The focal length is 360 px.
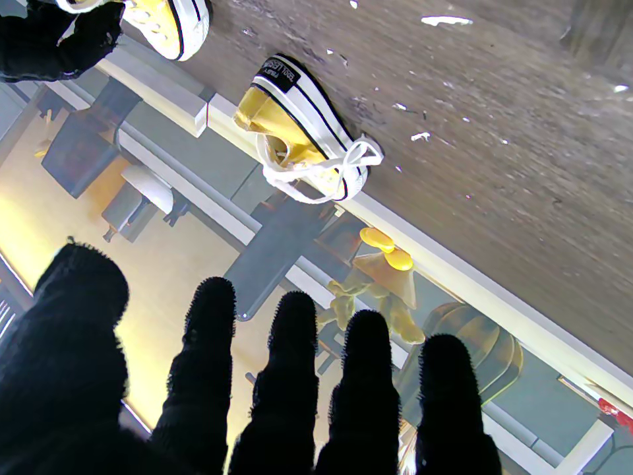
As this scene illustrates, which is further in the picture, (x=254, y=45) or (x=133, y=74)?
(x=133, y=74)

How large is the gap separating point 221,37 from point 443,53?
0.302 metres

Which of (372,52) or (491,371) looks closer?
(372,52)

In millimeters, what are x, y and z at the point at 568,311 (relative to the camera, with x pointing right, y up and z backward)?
(289, -86, -449)

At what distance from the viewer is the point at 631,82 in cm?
13.6

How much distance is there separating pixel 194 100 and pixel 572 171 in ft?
2.055

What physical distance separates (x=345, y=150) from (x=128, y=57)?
0.593 meters

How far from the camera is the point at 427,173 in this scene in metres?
0.351

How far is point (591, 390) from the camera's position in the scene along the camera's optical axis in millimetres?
547

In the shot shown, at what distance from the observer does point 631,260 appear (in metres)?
0.248

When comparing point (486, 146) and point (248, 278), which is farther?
point (248, 278)

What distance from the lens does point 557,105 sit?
169mm

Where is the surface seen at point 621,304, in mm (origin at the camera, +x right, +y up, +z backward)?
(251, -56, -326)

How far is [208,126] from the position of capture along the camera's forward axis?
0.673 meters

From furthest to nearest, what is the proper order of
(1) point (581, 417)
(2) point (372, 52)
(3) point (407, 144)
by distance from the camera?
(1) point (581, 417)
(3) point (407, 144)
(2) point (372, 52)

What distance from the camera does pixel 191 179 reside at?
0.659 m

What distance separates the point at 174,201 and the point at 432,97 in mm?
546

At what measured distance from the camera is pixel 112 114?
711mm

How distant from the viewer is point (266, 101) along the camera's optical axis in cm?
31.6

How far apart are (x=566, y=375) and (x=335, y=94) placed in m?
0.530

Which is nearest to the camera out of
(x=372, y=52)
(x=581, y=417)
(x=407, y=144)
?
(x=372, y=52)

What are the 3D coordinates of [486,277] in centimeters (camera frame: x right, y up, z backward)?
(24.1, -5.9, -54.7)

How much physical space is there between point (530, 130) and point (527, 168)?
0.042m
